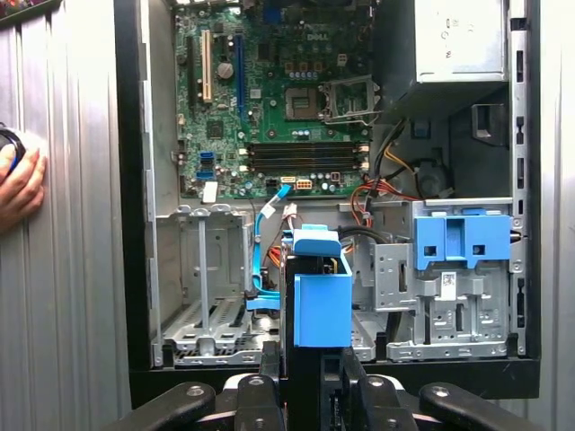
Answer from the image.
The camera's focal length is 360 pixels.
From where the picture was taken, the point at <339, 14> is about 439 mm away.
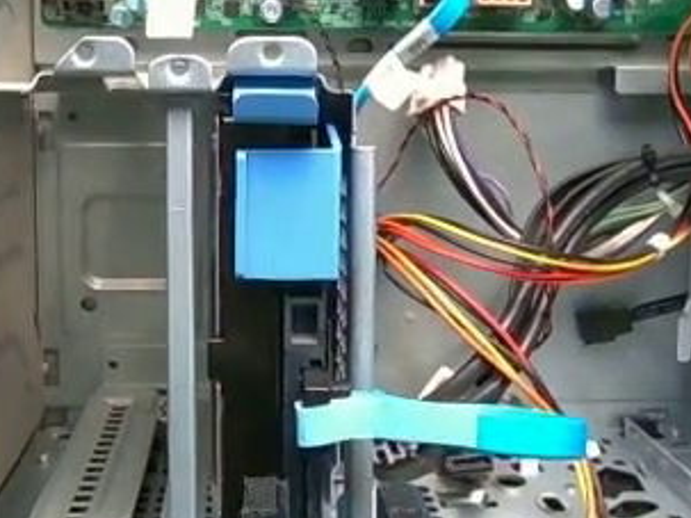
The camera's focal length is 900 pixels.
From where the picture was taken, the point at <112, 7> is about 298 mm away.
